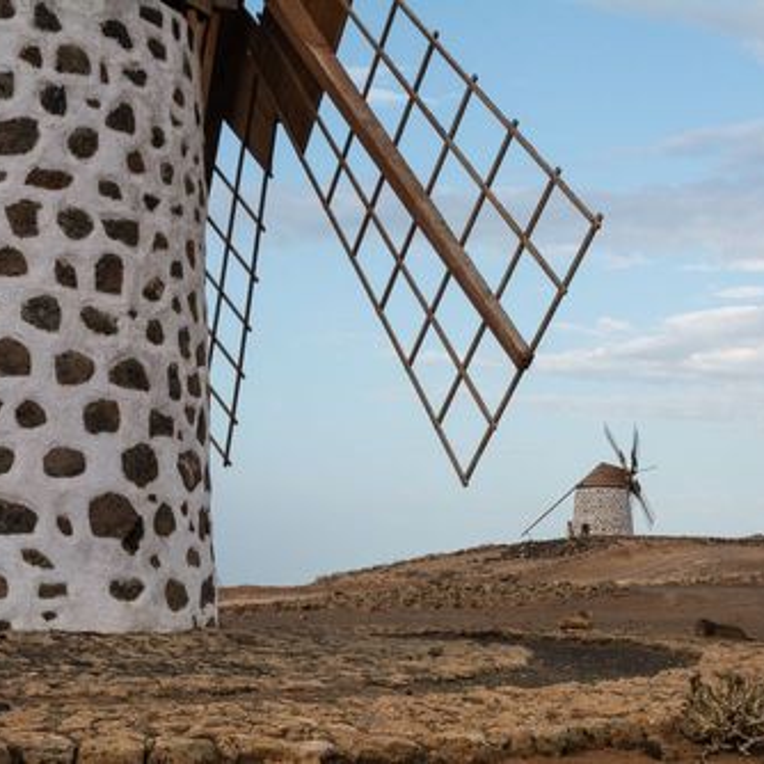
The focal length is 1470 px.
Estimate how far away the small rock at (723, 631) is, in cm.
1042.2
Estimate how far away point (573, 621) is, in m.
10.867
